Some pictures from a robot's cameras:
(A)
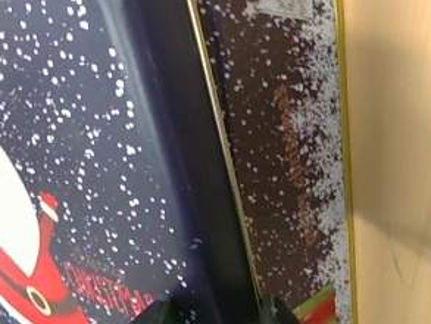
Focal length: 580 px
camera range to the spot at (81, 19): 12 cm
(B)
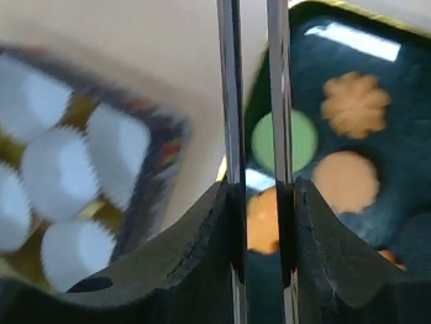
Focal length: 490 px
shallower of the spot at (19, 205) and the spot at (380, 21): The spot at (380, 21)
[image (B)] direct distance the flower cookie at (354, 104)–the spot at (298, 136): 4 cm
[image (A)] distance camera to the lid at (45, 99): 14 cm
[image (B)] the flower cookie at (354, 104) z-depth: 30 cm
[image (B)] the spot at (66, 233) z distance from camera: 40 cm
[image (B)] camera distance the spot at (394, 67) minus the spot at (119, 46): -10 cm
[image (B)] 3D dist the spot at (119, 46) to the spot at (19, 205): 15 cm
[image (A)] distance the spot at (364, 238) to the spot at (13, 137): 10 cm
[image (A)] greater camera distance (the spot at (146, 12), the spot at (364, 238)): The spot at (364, 238)
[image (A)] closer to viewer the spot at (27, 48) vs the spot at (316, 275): The spot at (27, 48)
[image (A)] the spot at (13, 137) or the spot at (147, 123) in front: The spot at (147, 123)
